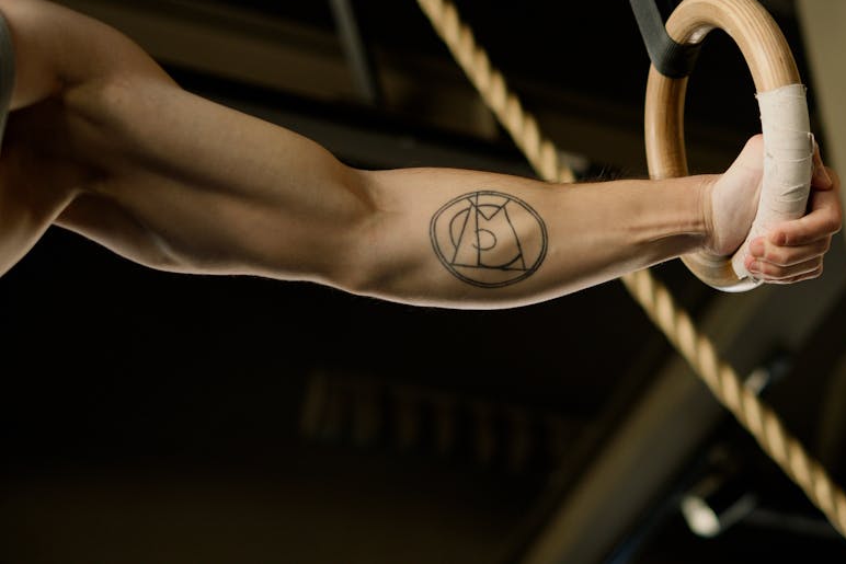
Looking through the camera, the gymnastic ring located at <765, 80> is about 108.0 cm away.
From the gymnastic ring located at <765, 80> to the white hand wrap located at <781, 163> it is 6.3 cm.
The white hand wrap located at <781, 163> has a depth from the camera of 107.0 cm.
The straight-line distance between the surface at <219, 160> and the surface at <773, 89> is 41.3 cm.
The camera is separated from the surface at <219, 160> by 110.9 cm.
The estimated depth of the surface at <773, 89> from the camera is 107.6 cm.
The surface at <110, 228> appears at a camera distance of 114.5 cm.
